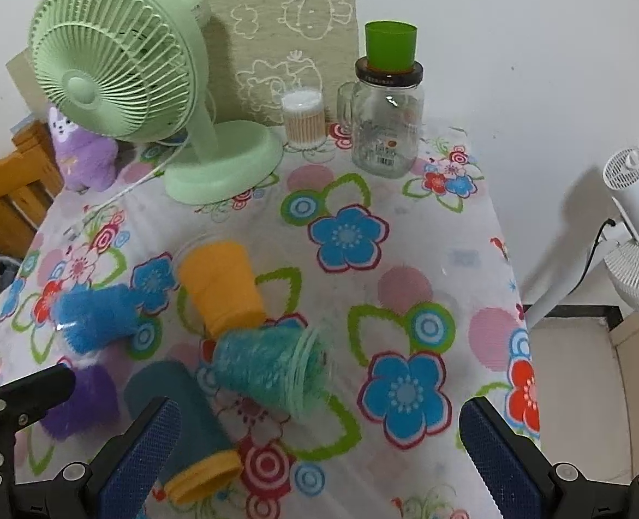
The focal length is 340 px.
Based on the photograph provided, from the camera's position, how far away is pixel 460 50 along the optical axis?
381mm

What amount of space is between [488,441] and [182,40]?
0.309m

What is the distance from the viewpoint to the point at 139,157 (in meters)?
0.508

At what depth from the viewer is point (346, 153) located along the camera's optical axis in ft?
1.462

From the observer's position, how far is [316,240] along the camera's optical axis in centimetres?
35.9

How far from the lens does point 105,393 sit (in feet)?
0.803

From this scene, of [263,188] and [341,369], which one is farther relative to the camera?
[263,188]

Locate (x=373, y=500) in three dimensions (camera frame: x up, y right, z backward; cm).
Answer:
(-18.4, 4.3, -20.8)

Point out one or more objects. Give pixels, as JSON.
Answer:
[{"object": "dark teal cup", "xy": [185, 432]}]

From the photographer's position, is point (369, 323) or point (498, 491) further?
point (369, 323)

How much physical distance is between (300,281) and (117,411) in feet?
0.743

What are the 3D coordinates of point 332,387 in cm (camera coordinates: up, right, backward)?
(-10.7, 1.1, -26.7)

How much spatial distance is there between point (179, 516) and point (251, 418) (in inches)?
4.55

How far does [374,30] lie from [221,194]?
266 mm

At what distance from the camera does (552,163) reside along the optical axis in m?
0.507

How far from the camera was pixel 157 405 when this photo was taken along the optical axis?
0.307ft

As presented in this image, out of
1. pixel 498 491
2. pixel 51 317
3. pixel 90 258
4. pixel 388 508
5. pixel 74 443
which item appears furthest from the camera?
pixel 90 258

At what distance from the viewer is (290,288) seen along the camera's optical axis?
32.7 centimetres
